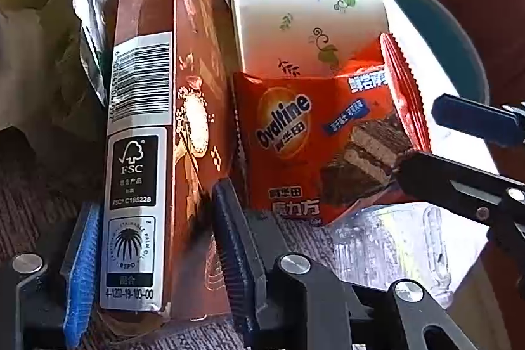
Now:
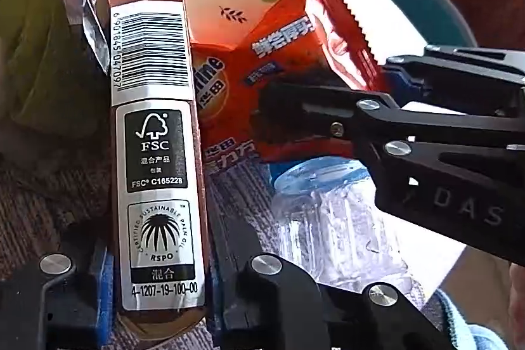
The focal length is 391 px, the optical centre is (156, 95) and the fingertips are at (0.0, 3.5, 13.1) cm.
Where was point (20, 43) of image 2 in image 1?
[71, 43]
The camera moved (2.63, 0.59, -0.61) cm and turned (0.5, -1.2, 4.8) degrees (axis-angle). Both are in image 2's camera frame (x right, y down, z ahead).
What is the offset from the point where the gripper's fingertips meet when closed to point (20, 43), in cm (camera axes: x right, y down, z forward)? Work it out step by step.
Match in image 1: (71, 43)
Lens distortion: too large to triangulate
Depth ≈ 16.6 cm
Right of the camera ≈ -6.1 cm
Down from the camera ≈ -2.3 cm
From the fingertips = (right, down, depth) - fingertips = (-6.1, -2.3, 16.6) - (0.0, 3.5, 13.1) = (-6.1, -5.8, 3.5) cm
Between the fingers? no
